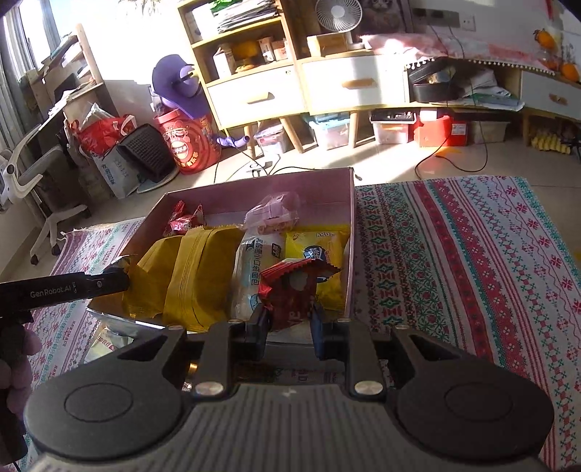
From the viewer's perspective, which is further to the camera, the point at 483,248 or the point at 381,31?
the point at 381,31

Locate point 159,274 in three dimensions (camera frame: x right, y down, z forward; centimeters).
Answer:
(-11.7, 2.5, 22.5)

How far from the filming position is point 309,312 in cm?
12.8

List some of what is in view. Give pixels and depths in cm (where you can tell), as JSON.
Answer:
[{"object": "patterned rug", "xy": [472, 254], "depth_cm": 20.4}, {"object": "pink box", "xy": [254, 189], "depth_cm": 30.3}, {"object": "dark red packet", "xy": [294, 291], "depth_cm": 12.6}, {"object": "office chair", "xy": [33, 174]}]

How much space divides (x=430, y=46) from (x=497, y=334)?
98.8 centimetres

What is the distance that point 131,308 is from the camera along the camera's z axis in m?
0.213

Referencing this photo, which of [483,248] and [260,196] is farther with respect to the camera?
[260,196]

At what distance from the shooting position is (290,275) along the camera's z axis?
12.5 cm

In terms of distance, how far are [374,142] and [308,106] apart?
1.044 ft

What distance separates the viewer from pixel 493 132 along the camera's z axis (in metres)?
0.825

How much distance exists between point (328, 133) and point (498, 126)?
2.499ft

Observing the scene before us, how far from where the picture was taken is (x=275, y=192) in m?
0.300

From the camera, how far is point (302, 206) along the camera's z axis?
0.982ft

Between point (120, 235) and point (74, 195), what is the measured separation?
1532mm

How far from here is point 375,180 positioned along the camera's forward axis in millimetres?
848

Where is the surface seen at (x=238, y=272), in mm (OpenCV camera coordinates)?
(-40, 21, 216)

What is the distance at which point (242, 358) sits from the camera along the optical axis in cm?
8.9

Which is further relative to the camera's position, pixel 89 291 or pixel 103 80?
pixel 103 80
